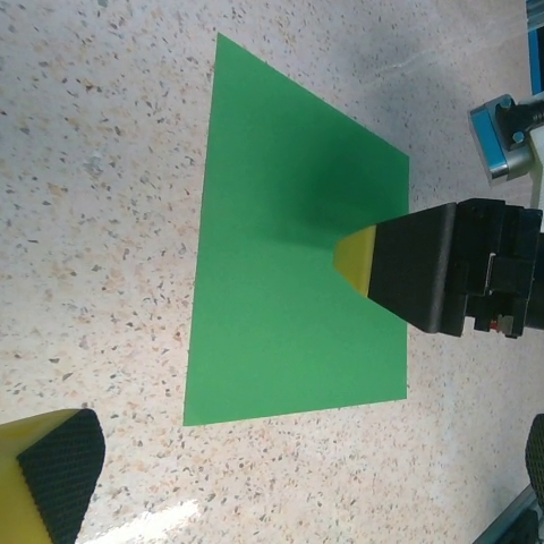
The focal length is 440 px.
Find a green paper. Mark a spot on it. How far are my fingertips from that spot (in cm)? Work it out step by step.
Where the fingertips would meet: pixel (313, 433), depth ≈ 9.3 cm
Green paper: pixel (288, 340), depth ≈ 25.0 cm
Ahead = object depth − fingertip depth = 25.0 − 9.3 = 15.7 cm
Right of the fingertips ≈ -1.2 cm
Down from the fingertips ≈ 0.5 cm
Straight-line distance = √(ahead² + right² + down²) = √(15.7² + (-1.2)² + 0.5²) = 15.8 cm
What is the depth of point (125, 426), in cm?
17.8
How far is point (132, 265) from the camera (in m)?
0.185
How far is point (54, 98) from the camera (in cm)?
16.7
